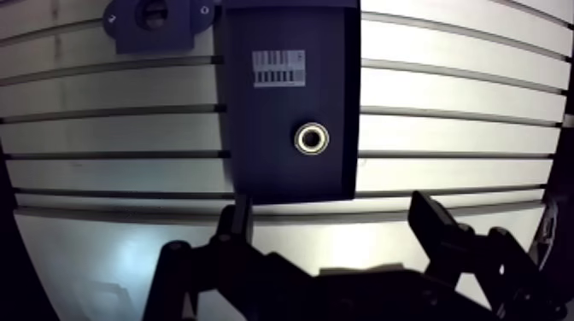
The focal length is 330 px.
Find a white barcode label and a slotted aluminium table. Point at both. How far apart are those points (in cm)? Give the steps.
White barcode label: pixel (278, 67), depth: about 30.9 cm
Slotted aluminium table: pixel (453, 128), depth: about 34.6 cm
Difference in the image plane: about 21.3 cm
Depth difference = 34.6 - 30.9 = 3.7 cm
Total distance = sqrt(difference in the image plane^2 + depth difference^2) = sqrt(21.3^2 + 3.7^2) = 21.6 cm
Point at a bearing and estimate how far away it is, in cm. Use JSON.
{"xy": [310, 137], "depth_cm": 33.3}
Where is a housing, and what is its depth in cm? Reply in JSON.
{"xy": [175, 35], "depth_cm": 27.5}
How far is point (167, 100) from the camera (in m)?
0.322
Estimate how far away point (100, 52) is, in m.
0.298
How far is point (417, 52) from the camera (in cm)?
31.2
